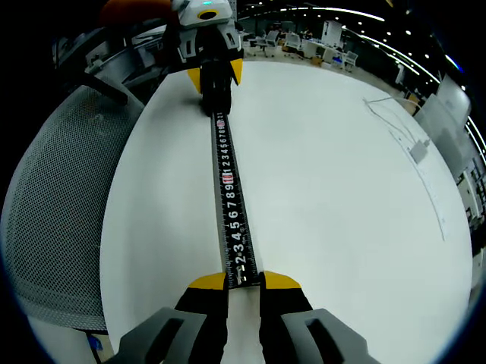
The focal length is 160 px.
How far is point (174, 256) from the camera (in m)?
0.127
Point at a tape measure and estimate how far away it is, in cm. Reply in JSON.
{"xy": [237, 248], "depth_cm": 12.3}
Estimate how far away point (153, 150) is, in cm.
19.2
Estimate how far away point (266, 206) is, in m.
0.155
